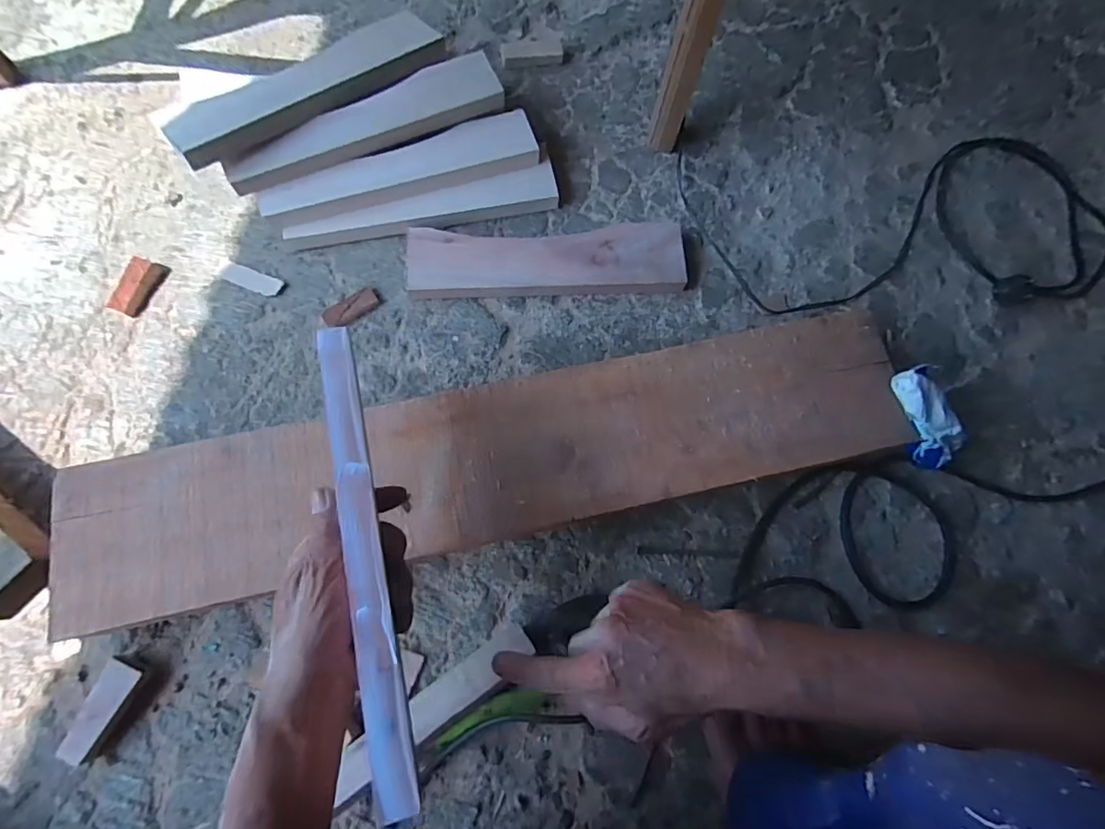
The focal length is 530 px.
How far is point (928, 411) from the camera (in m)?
0.503
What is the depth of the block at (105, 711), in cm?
48.2
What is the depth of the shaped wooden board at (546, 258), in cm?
63.1
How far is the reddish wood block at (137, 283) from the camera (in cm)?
60.1
